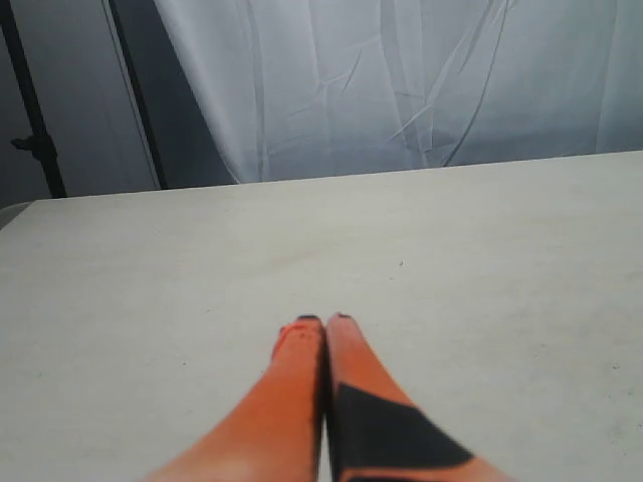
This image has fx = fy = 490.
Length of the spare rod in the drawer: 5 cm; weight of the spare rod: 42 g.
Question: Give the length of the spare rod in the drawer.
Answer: The spare rod in the drawer is 5 cm long.

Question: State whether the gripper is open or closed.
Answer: It looks closed.

Question: What depth would a depth sensor at the camera report for pixel (315, 308) (mm)? Roughly is fine. Number only.
Answer: 442

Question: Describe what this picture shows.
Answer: Orange and black gripper fingers reach over an empty, pale tabletop, with a wrinkled grey sheet hanging behind it and a dark pole at the left.

